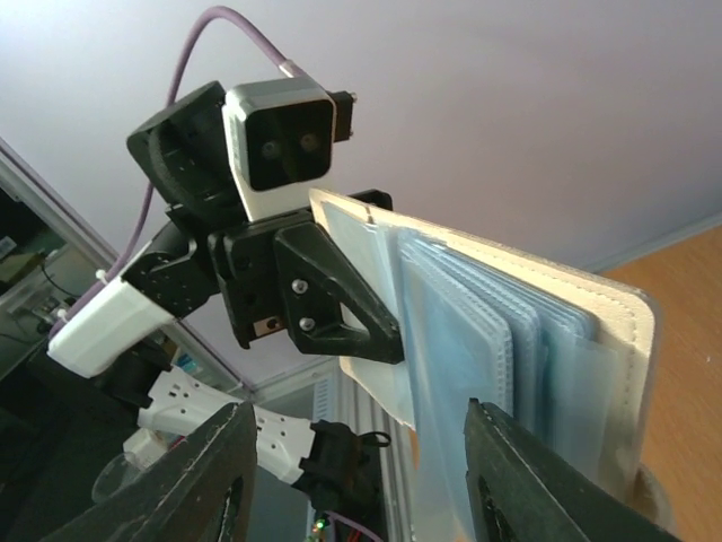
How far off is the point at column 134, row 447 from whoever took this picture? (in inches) 33.2 inches
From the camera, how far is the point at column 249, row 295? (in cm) 22.7 centimetres
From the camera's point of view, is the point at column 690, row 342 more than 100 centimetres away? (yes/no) no
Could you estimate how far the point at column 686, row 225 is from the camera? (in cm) 72.1 centimetres
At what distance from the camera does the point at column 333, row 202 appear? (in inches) 7.5 inches
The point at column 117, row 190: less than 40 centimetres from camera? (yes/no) no
